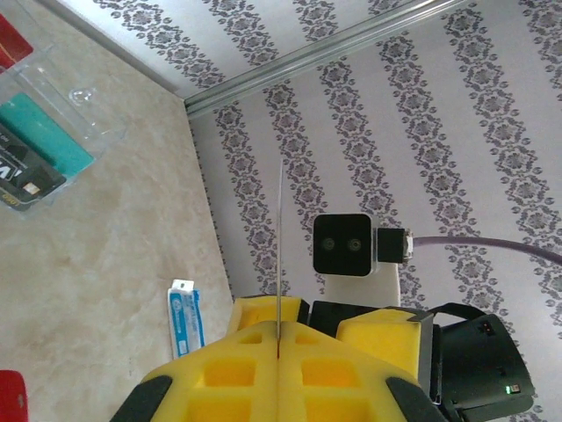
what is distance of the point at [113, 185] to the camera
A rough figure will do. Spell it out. forty-eight centimetres
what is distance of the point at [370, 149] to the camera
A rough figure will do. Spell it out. seventy-four centimetres
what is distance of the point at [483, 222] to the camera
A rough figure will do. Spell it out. sixty-six centimetres
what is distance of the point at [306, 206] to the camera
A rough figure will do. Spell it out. seventy-seven centimetres
